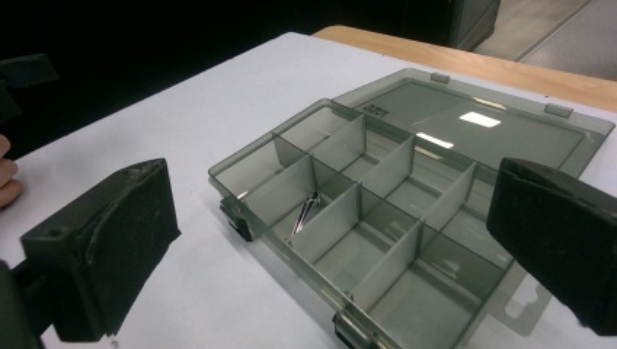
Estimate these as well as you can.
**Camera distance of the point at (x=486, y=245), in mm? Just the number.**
208

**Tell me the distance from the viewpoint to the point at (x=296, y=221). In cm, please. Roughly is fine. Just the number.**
25

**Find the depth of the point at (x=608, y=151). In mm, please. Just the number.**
253

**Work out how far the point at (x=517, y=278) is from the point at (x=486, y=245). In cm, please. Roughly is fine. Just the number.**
5

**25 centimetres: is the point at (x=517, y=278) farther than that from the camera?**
no

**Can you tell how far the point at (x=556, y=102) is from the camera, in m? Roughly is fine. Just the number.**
0.31

